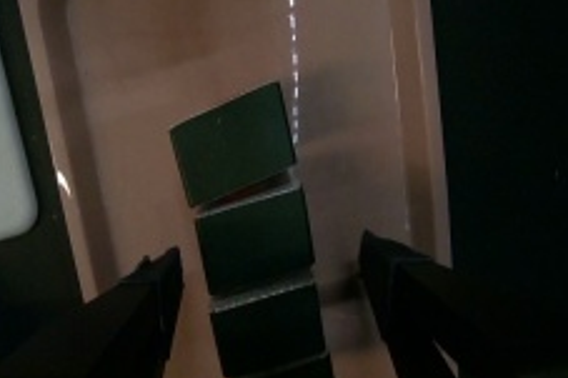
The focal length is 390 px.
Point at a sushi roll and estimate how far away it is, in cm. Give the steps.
Position in the image: (256, 259)
Edge pixels: (203, 256), (310, 230)
Size in the image = sqrt((310 - 203)^2 + (256 - 230)^2) = 110 px
Real size: about 3.7 cm
Distance = focal length * real size / size in the image = 390 * 3.7 / 110 = 13.1 cm
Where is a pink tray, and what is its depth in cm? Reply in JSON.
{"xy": [101, 71], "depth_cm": 15.9}
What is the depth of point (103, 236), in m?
0.168
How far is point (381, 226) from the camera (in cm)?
17.3
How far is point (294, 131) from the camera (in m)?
0.166
